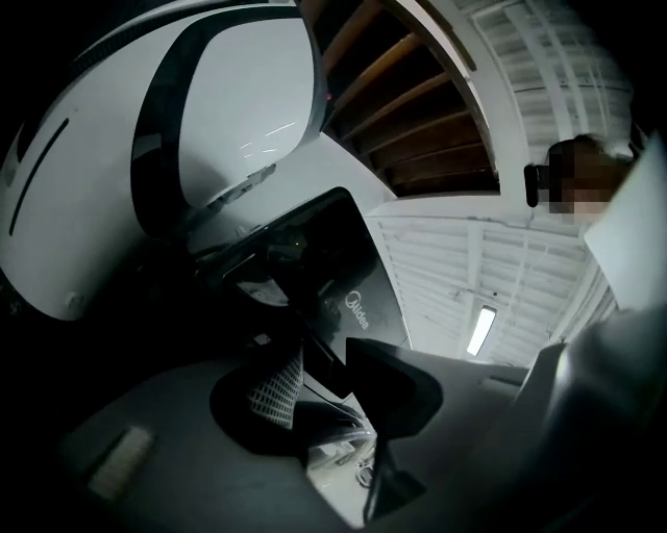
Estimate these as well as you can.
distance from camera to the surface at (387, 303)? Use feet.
0.5 ft

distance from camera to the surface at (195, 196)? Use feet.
0.7 ft

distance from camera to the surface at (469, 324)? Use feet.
6.6 ft

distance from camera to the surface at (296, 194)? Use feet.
4.7 ft

